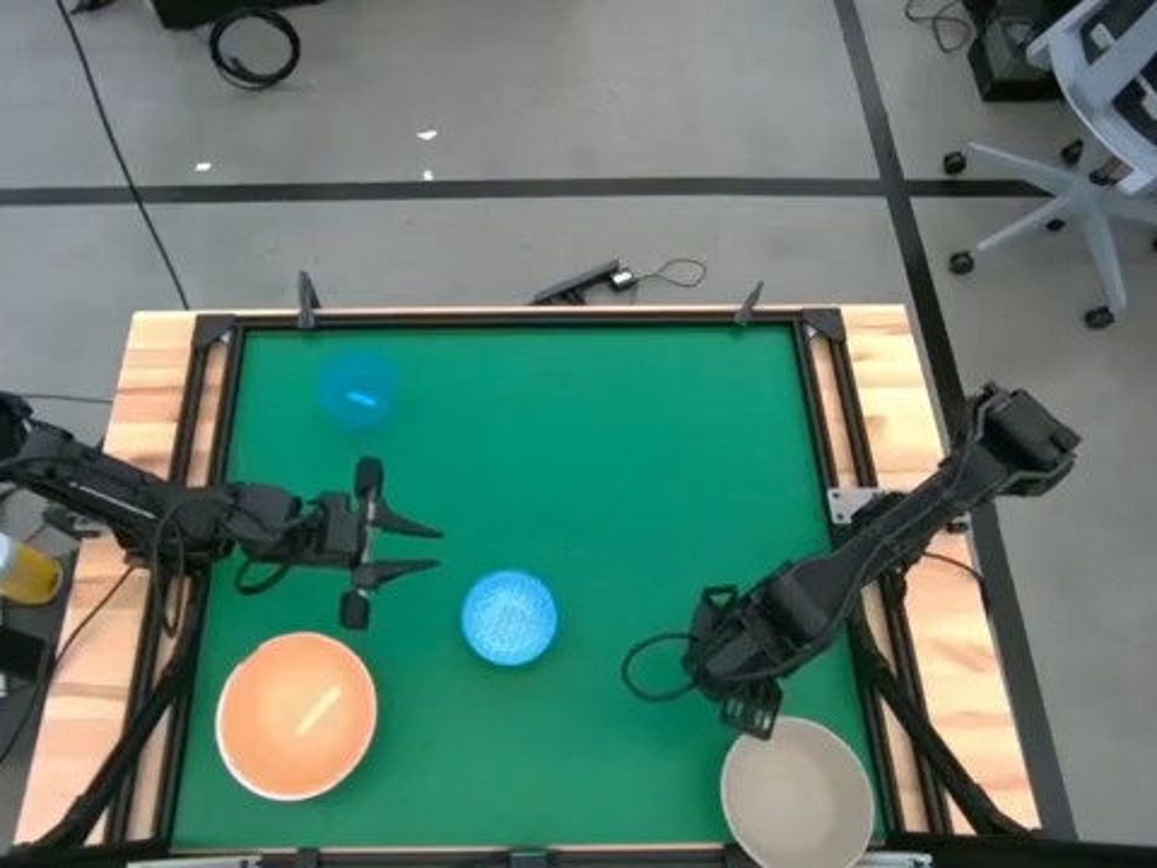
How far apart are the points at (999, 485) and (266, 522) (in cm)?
65.3
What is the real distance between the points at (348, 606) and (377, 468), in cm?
14.9
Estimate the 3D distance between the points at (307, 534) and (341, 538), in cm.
6.9
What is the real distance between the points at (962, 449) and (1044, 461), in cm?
8.4
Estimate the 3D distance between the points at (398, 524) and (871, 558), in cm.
47.1
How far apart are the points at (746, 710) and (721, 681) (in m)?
0.110
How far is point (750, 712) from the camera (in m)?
0.796
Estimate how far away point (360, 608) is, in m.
0.798
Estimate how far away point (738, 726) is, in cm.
79.3
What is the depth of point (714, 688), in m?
0.724
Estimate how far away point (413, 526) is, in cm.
84.7
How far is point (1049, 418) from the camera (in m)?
0.673
